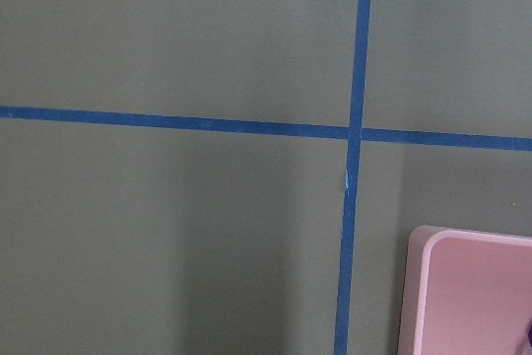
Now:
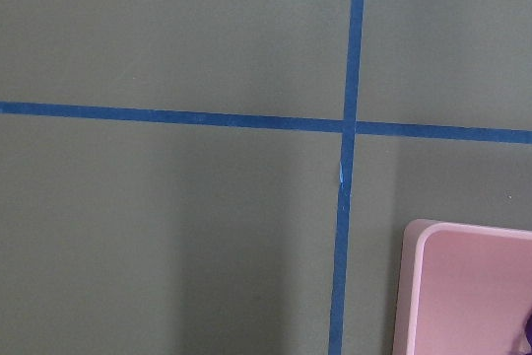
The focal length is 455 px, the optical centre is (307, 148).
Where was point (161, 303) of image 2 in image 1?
[167, 307]
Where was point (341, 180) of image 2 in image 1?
[347, 187]
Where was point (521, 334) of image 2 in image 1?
[525, 340]
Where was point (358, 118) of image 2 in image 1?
[363, 125]
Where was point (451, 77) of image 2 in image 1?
[456, 85]
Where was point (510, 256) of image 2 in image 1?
[514, 263]
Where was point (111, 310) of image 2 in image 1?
[118, 313]
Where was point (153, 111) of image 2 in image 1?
[161, 117]
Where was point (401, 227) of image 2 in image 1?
[406, 233]
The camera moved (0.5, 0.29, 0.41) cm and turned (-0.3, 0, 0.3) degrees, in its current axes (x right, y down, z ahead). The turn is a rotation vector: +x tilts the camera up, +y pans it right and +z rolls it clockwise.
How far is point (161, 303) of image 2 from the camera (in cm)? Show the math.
Same point in image 1: (167, 307)
Lens distortion: small
Corrected for the turn = (167, 307) rotated by (0.3, 0, -0.3) degrees = (168, 305)
Disparity in x = 168 - 161 = 7 px, too small to triangulate
Estimated depth ~ 36.5 cm
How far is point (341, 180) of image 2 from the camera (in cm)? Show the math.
Same point in image 1: (347, 187)
Lens distortion: small
Corrected for the turn = (347, 187) rotated by (0.3, 0, -0.3) degrees = (347, 184)
Disparity in x = 347 - 341 = 6 px, too small to triangulate
Estimated depth ~ 35.9 cm
